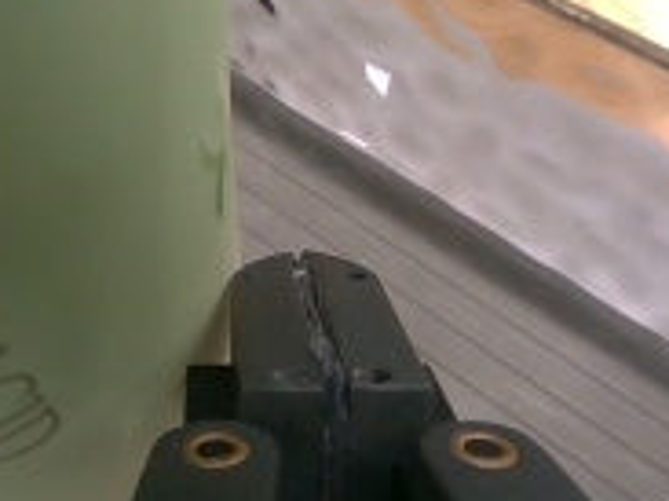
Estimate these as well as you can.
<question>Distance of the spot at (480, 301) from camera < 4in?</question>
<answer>nope</answer>
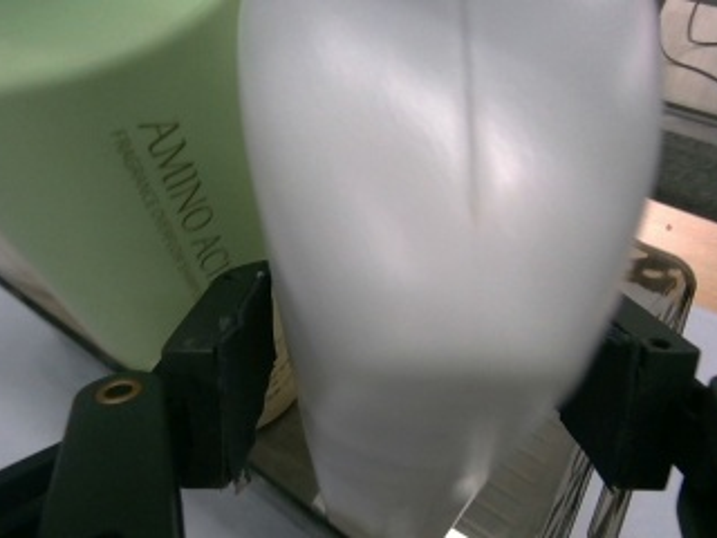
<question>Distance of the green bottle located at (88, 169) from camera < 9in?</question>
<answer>yep</answer>
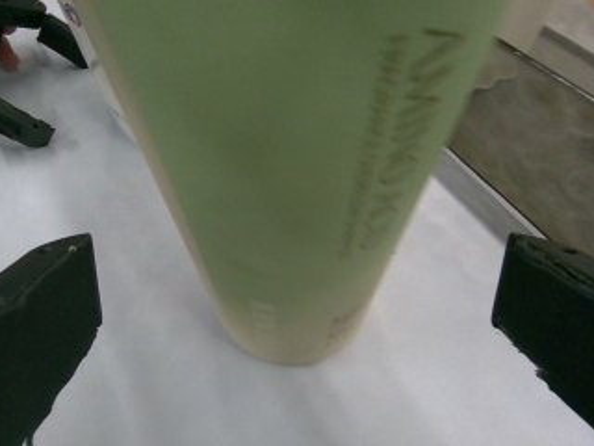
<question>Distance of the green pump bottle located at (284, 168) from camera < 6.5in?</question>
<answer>yep</answer>
